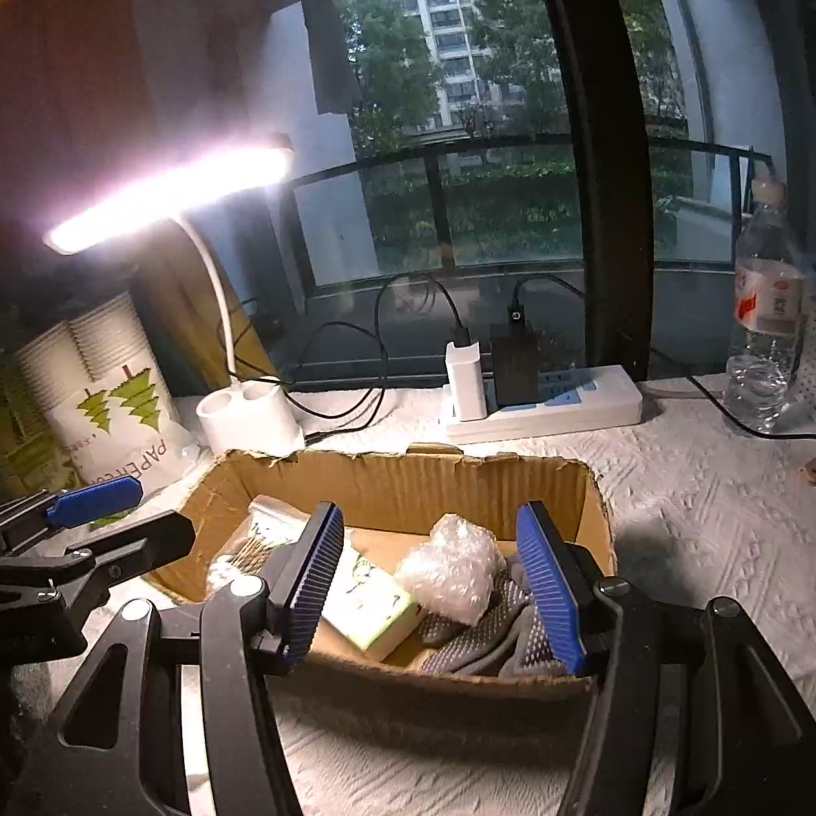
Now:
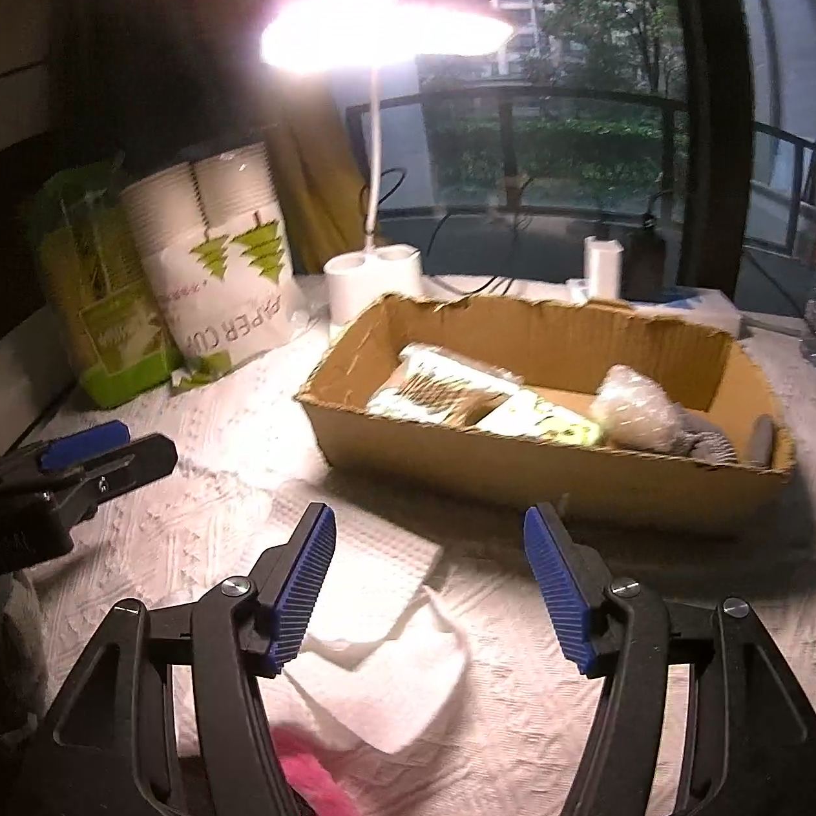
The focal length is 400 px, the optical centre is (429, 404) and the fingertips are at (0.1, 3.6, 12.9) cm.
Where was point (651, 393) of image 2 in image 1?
[459, 564]
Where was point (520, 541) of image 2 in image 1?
[335, 700]
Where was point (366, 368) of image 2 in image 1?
[215, 528]
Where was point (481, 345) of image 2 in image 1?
[317, 496]
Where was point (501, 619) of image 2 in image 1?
[313, 766]
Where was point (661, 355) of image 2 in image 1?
[501, 496]
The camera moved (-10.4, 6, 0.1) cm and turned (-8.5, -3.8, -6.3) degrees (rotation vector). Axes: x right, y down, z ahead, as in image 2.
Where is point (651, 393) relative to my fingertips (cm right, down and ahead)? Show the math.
Match in image 1: (459, 564)
Lens distortion: too large to triangulate
Estimated depth ≈ 19.8 cm
Right of the camera ≈ 12.4 cm
Down from the camera ≈ -0.6 cm
Offset = (right, down, depth) - fingertips = (12.4, -0.6, 19.8) - (0.1, 3.6, 12.9) = (12.3, -4.2, 6.9) cm
Between the fingers? no
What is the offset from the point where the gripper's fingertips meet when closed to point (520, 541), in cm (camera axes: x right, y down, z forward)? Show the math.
Match in image 1: (335, 700)
Lens distortion: too large to triangulate
Estimated depth ≈ 19.8 cm
Right of the camera ≈ 4.8 cm
Down from the camera ≈ 7.2 cm
Offset = (right, down, depth) - fingertips = (4.8, 7.2, 19.8) - (0.1, 3.6, 12.9) = (4.7, 3.6, 6.9) cm
Between the fingers? no
